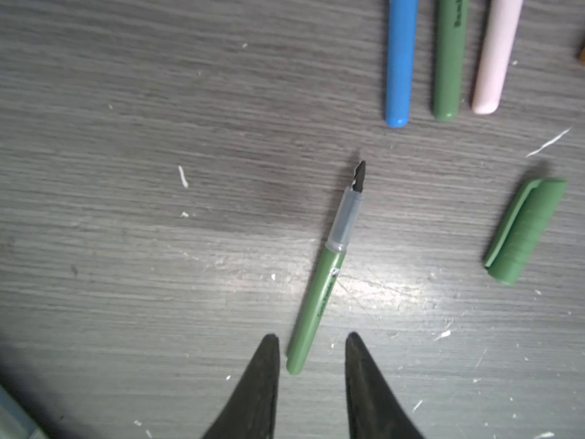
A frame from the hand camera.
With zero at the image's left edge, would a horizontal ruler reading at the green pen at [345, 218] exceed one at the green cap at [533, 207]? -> no
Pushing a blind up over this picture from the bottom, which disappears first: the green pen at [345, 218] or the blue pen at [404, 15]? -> the green pen
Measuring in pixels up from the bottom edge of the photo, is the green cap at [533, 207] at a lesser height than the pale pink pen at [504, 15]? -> yes
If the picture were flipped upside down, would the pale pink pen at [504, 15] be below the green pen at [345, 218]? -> yes
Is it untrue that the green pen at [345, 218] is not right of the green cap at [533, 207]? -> no
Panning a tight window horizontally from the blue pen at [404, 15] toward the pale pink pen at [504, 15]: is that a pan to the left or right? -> right
